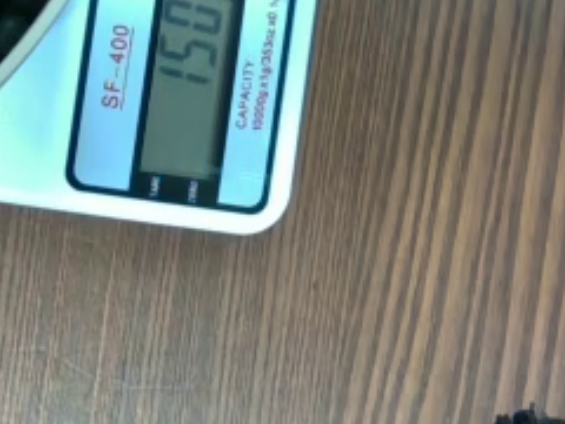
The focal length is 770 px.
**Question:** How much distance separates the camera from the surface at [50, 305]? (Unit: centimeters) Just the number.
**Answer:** 21.3

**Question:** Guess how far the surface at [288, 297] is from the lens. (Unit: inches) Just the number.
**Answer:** 8.9

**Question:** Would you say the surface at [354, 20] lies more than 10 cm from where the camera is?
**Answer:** Yes.

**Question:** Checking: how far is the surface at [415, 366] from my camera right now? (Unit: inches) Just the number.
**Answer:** 9.3

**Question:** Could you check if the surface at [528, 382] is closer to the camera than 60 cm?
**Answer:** Yes.

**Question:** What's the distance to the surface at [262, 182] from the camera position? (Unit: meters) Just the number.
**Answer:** 0.209

